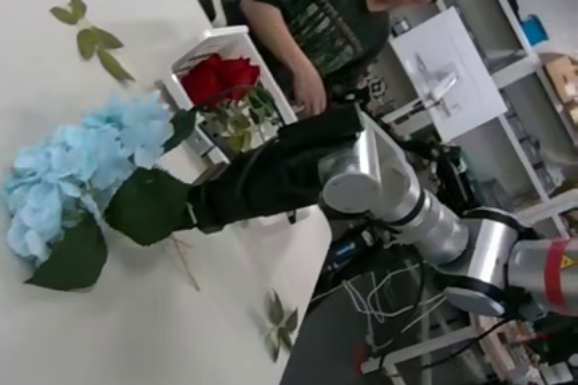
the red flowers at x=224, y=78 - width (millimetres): 133
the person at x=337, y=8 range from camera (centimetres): 150
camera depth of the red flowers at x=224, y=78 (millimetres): 944
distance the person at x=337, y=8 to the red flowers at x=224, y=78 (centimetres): 69
